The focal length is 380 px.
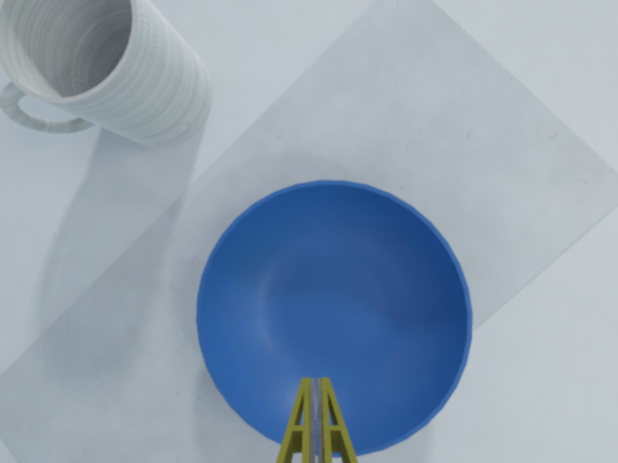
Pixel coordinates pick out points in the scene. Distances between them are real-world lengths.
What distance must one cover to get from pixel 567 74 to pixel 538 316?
6.98 inches

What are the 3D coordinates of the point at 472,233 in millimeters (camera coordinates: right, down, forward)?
(121, 2, 278)

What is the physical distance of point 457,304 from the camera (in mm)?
242

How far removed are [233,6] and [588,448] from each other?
0.429 meters

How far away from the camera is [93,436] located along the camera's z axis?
1.038ft

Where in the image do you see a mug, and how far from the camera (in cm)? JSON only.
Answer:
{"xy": [86, 52], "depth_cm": 27.9}

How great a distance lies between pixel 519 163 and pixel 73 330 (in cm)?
38.2

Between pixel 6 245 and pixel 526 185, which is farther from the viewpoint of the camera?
pixel 6 245

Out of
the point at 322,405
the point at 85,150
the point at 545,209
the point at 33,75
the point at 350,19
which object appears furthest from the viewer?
the point at 85,150

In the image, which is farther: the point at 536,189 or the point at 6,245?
the point at 6,245

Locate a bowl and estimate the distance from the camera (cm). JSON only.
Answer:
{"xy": [335, 312], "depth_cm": 28.7}

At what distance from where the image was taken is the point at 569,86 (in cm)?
27.3

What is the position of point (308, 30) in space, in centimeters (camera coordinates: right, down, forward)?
(0.0, -16.0, 29.9)

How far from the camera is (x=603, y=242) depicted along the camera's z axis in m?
0.268

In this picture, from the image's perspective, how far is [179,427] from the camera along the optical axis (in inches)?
12.07

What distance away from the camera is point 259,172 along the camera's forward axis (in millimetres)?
301

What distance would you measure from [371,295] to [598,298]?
0.160 meters

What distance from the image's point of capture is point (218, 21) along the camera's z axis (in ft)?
1.014

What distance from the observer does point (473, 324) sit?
277 mm
